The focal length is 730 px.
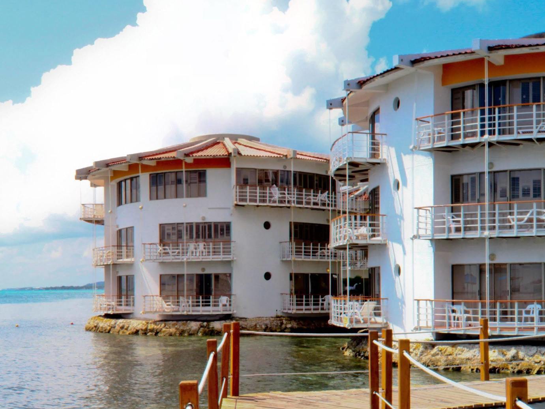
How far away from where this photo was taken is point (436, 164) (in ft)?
83.7

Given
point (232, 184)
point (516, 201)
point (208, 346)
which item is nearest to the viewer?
point (208, 346)

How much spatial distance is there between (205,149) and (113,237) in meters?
8.43

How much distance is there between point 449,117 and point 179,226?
19.8m

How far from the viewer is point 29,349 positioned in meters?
36.1

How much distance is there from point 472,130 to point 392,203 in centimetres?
482

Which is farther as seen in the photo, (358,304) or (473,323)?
(358,304)

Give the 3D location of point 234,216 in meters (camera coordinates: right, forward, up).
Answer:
(-2.16, 40.84, -0.70)

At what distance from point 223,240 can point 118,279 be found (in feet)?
28.1

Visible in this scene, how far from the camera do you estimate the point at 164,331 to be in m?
39.2

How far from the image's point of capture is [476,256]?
81.7 feet

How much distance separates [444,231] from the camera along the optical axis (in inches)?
987

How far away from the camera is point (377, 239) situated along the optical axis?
91.6 ft

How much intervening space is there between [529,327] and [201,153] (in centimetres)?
2254

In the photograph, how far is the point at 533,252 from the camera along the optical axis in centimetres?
2404

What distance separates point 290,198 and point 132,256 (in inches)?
392

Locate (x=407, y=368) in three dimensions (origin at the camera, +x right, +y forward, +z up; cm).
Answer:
(160, 867, -195)

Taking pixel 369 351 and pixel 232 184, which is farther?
pixel 232 184

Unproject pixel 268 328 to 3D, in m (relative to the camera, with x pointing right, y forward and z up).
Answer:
(-0.24, 39.56, -6.77)

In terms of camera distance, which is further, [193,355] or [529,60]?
[193,355]

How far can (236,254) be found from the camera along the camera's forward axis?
4045 cm

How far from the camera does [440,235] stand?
24.5m

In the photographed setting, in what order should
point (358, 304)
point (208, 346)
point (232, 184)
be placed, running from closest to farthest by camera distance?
point (208, 346)
point (358, 304)
point (232, 184)
